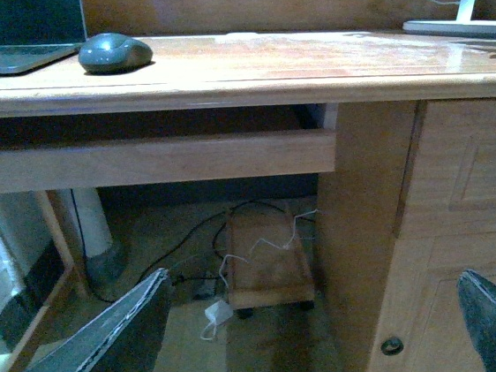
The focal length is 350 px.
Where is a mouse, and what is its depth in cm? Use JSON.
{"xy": [108, 53], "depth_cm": 36.7}
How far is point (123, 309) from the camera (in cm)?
8.0
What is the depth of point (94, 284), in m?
1.121
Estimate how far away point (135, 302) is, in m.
0.082
